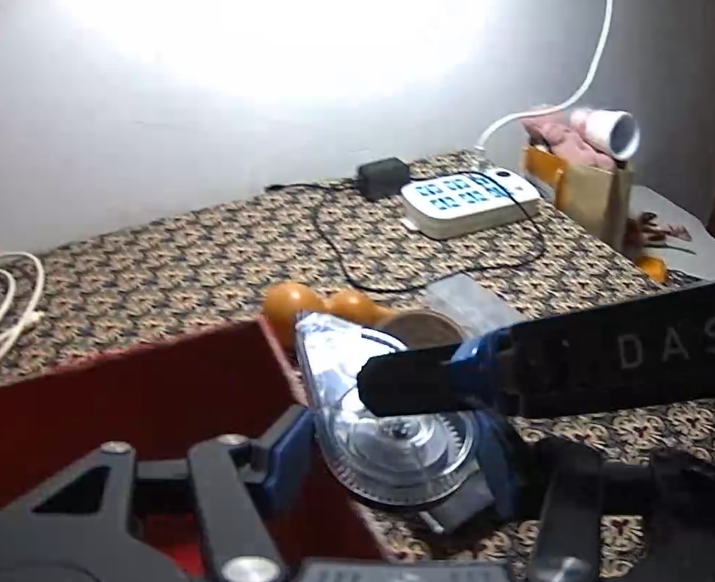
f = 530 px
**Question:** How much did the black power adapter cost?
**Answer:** I can't tell what the adapter cost from a photo.

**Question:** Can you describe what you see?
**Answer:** My gripper is holding a clear plastic correction-tape-like dispenser beside an open box on a patterned surface, with a power strip, cables and other items around it.

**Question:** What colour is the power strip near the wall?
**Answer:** White with blue sockets

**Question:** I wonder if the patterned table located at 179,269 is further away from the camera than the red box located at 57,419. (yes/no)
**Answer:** Yes.

